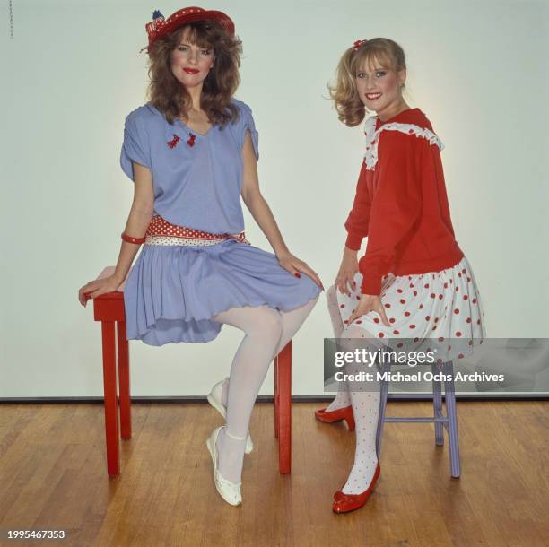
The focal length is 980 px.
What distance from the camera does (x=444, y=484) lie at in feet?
10.1

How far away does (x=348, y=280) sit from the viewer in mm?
3395

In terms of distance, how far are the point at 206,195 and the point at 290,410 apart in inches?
28.6

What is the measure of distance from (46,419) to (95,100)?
50.3 inches

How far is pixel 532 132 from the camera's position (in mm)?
4012

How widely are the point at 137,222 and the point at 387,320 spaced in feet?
2.67

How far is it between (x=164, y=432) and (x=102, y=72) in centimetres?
146

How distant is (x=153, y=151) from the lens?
2.96 meters

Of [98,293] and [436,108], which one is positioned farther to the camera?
[436,108]

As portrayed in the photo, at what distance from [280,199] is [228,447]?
4.47 ft

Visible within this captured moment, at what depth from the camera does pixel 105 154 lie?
3986 mm

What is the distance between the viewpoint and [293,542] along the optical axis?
2.71 m

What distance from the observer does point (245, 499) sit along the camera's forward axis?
2982 millimetres

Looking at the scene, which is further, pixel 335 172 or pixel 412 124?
pixel 335 172

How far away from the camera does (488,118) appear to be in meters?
4.01

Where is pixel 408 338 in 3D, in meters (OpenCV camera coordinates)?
(0.41, 0.20, 3.00)

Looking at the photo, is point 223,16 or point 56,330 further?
point 56,330

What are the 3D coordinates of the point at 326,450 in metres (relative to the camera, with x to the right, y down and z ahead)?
(0.18, 0.61, 3.36)

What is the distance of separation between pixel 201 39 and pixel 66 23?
1.10 m

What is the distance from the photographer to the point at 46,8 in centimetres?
388

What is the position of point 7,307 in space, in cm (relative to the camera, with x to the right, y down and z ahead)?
(-110, 14, 407)
